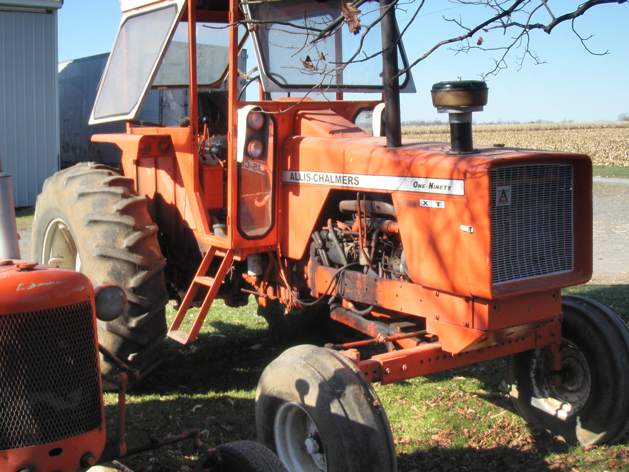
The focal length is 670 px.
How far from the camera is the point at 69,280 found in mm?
2411

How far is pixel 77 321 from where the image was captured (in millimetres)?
2415

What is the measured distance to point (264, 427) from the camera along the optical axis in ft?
11.5

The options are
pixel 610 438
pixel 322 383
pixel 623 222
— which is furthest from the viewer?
pixel 623 222

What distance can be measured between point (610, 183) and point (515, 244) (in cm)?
1791

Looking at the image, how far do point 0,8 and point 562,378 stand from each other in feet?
45.7

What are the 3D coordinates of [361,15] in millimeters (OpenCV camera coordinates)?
(311, -1463, 4380)

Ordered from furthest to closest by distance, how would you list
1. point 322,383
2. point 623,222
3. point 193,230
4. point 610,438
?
point 623,222
point 193,230
point 610,438
point 322,383

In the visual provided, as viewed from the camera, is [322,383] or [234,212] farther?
[234,212]

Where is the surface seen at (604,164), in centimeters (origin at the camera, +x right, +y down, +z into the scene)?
(1183, -291, 2704)

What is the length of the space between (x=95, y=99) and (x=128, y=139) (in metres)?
1.02

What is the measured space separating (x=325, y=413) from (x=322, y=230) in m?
1.27

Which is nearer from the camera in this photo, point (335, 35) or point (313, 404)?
point (313, 404)

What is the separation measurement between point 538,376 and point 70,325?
113 inches

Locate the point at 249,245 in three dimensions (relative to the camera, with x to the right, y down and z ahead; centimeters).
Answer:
(-41, 6, 417)

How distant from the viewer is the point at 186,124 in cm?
472

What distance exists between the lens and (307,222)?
159 inches

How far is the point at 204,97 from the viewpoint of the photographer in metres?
5.15

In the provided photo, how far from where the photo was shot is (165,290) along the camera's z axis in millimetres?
4343

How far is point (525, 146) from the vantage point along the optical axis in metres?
33.3

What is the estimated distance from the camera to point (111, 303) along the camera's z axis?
267 centimetres

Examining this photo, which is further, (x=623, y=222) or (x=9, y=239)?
(x=623, y=222)

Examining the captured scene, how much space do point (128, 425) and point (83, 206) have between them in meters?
1.46
